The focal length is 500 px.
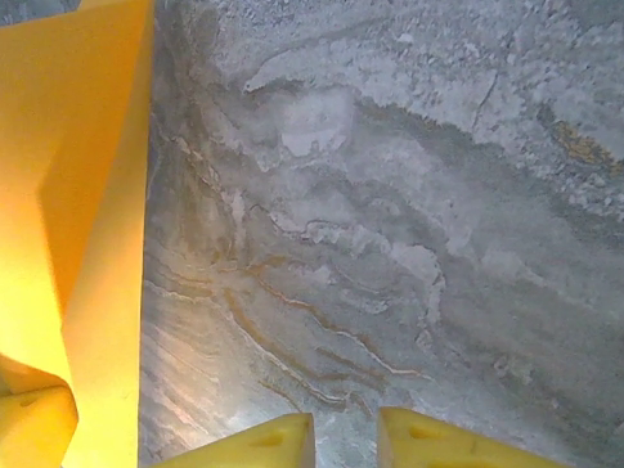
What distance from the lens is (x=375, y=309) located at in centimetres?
11.8

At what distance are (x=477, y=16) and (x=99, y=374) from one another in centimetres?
15.4

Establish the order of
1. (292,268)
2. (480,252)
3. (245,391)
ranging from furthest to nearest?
1. (245,391)
2. (292,268)
3. (480,252)

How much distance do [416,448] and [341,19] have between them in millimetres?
92

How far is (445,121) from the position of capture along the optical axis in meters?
0.10

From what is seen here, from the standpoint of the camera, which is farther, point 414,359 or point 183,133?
point 183,133

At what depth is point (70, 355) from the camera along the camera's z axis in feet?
0.53

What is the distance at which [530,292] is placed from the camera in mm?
92

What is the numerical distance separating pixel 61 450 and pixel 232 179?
0.10 metres

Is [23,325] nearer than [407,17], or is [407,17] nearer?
[407,17]

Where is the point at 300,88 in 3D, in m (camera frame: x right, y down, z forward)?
(-0.003, -0.036, 0.126)

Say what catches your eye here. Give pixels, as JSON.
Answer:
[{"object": "paper plane", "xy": [44, 193]}]

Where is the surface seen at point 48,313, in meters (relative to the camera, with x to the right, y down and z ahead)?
(-0.079, 0.024, 0.154)

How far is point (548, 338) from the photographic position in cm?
9.1

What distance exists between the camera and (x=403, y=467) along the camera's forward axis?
0.07 metres

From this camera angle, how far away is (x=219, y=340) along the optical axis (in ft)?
0.53

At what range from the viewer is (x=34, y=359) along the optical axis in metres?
0.16

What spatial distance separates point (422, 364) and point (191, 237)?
89 mm
